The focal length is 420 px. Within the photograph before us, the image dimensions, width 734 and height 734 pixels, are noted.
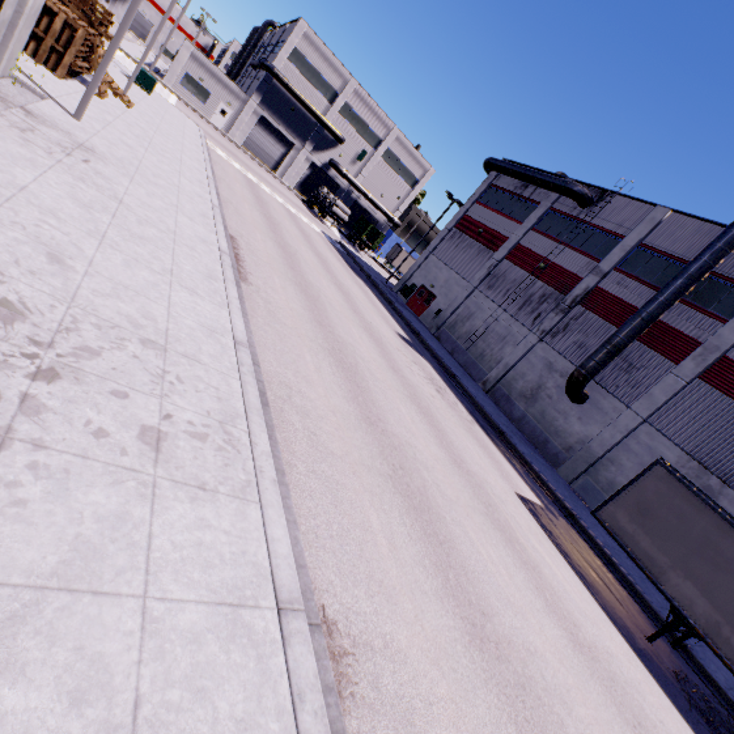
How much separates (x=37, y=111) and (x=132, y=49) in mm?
58813

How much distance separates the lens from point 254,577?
13.2 feet

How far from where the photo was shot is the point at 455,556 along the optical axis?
308 inches

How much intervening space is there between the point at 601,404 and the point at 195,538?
77.4ft

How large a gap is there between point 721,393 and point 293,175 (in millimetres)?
52281

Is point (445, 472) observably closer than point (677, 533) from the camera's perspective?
Yes

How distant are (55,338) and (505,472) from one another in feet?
48.1

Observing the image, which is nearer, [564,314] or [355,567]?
[355,567]

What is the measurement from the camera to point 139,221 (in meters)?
9.18

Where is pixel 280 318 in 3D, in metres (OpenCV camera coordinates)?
(-2.40, -1.33, 11.58)

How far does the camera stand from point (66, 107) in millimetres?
12127

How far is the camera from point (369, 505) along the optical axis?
710 centimetres

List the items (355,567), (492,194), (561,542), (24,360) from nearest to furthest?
(24,360)
(355,567)
(561,542)
(492,194)

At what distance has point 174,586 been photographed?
3.42m

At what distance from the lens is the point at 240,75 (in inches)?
2787

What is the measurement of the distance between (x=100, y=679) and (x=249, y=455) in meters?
2.95

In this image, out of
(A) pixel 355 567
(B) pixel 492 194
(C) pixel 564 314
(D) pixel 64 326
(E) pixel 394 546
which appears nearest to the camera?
(D) pixel 64 326

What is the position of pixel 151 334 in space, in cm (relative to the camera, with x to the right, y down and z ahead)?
(-315, -47, 608)

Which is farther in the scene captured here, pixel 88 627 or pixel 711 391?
pixel 711 391

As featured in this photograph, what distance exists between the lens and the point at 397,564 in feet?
20.7

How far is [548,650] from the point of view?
747cm

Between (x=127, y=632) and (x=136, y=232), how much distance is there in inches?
314

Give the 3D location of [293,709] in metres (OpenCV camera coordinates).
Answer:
(-0.59, 2.75, 3.30)
